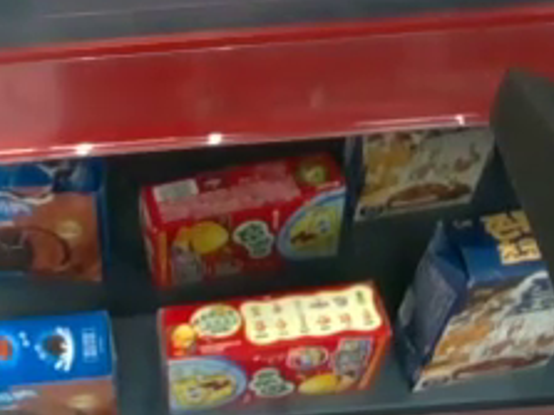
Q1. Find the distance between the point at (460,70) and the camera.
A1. ~10.9 in.

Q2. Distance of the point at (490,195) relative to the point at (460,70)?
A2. ~16.8 in.

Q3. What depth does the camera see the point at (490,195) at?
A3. ~27.1 in.

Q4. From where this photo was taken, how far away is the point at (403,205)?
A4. ~26.5 in.

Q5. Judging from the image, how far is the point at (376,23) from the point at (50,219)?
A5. ~15.0 in.

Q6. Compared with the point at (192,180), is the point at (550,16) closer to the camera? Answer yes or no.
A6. Yes.

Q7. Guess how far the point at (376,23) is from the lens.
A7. ~10.4 in.

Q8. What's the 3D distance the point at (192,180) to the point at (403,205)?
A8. ~7.0 in.

